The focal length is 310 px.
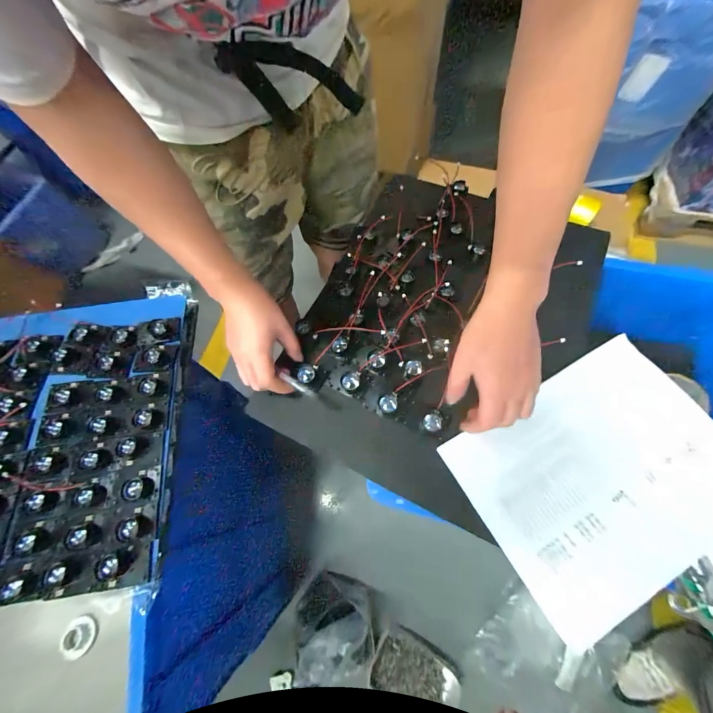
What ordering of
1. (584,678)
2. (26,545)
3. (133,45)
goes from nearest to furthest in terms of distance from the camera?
1. (133,45)
2. (26,545)
3. (584,678)

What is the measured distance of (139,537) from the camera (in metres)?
0.34

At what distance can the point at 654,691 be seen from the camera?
2.224 feet

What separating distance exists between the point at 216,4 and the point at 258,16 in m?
0.04

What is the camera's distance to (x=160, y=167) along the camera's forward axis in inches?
11.93

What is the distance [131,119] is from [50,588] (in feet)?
1.51

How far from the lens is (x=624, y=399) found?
38.7 cm

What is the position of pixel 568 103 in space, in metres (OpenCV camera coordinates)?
(0.154, -0.184, 0.226)

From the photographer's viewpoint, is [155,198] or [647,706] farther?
[647,706]

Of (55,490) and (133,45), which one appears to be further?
(55,490)

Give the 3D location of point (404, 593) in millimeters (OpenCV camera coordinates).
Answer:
(124, 609, 813)

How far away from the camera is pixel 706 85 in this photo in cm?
92.6

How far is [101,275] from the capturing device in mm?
1239

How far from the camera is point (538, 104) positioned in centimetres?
23.8

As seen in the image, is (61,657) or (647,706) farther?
(647,706)

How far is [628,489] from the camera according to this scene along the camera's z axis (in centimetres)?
34.5

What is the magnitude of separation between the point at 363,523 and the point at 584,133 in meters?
0.98

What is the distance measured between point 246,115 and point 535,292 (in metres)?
0.39

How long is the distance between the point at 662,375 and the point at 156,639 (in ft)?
2.31

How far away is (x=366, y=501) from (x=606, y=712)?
0.67m

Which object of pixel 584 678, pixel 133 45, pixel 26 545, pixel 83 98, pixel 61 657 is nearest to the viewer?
pixel 83 98

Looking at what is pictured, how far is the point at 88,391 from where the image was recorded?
40.1cm

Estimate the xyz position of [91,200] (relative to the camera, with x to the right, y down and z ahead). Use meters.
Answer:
(-1.168, -0.688, 1.376)
